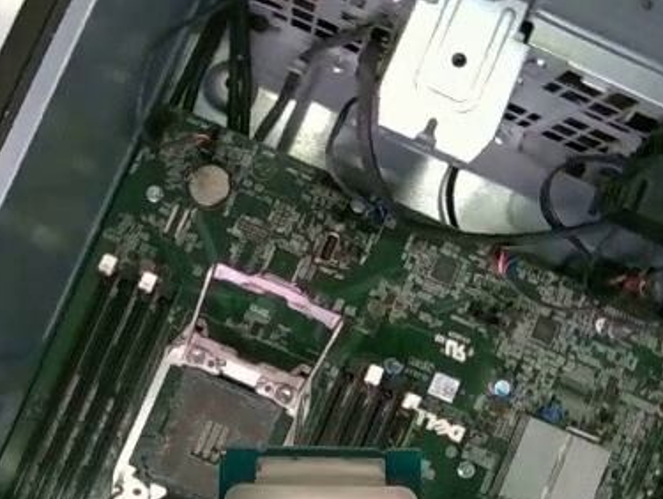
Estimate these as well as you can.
Input: Estimate the camera's range to the surface at (586, 18). Roughly is fine. Reply in plain English.
Output: The depth of the surface at (586, 18) is 11 inches.
Input: Estimate the camera's range to the surface at (144, 368). Roughly is fine. Reply in plain English.
Output: The depth of the surface at (144, 368) is 13 inches.
Input: Estimate the camera's range to the surface at (441, 119). Roughly is fine. Reply in plain English.
Output: The depth of the surface at (441, 119) is 11 inches.
Input: Estimate the camera's range to the surface at (16, 354). Roughly is fine. Reply in plain English.
Output: The depth of the surface at (16, 354) is 12 inches.
Input: Estimate the camera's range to the surface at (653, 6). Roughly is fine. Reply in plain English.
Output: The depth of the surface at (653, 6) is 11 inches.
